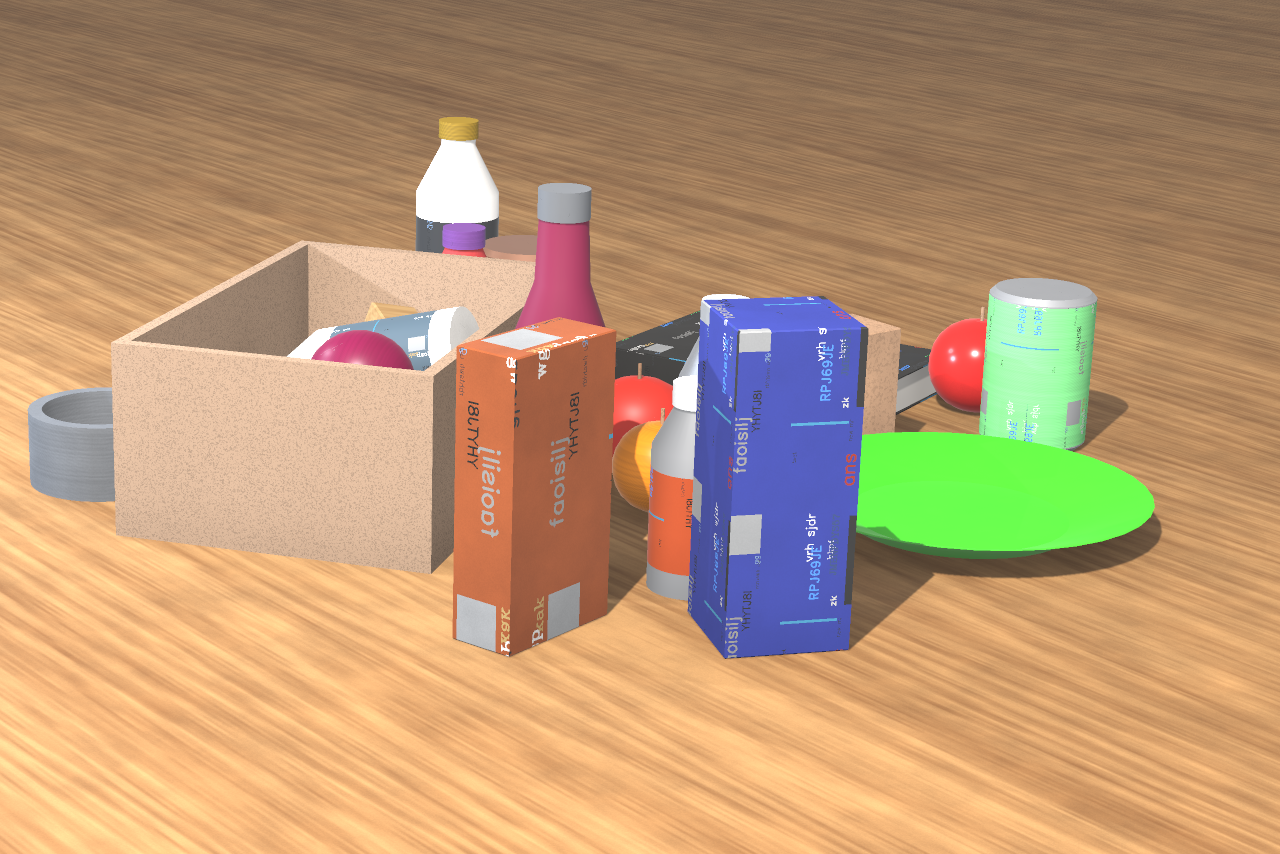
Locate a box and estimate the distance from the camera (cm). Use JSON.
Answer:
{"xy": [776, 474], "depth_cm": 133.5}

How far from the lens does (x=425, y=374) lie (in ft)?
4.720

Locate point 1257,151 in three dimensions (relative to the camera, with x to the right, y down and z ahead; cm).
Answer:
(72.0, -32.1, 293.1)

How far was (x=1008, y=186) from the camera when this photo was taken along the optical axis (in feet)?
8.767

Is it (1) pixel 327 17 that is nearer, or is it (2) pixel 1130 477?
(2) pixel 1130 477

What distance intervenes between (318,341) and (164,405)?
16.2 cm

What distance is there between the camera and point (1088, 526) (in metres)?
1.569

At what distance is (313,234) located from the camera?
7.646 ft

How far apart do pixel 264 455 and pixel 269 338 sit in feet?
0.779

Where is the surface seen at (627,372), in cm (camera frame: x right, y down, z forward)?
(-0.9, -4.0, 186.8)

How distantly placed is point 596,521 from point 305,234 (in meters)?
1.010

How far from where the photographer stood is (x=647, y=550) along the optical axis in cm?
146.0

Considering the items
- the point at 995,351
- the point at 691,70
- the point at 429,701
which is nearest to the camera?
the point at 429,701

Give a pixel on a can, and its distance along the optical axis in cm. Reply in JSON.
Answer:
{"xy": [1038, 361], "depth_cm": 171.8}

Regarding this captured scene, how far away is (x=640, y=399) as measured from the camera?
162.5cm

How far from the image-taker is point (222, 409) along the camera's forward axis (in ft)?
4.838

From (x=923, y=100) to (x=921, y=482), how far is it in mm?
1621

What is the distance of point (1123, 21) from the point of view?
13.258 ft
